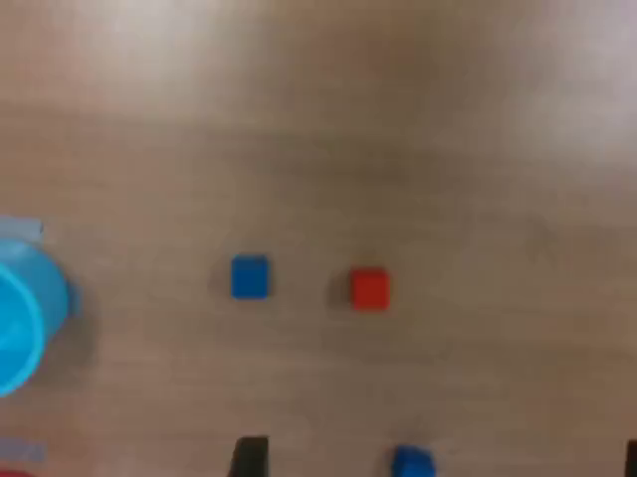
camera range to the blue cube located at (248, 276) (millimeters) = 421
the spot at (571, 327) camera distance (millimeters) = 475
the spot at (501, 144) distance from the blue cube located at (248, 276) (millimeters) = 205
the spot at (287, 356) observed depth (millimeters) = 465
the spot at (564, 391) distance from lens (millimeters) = 487
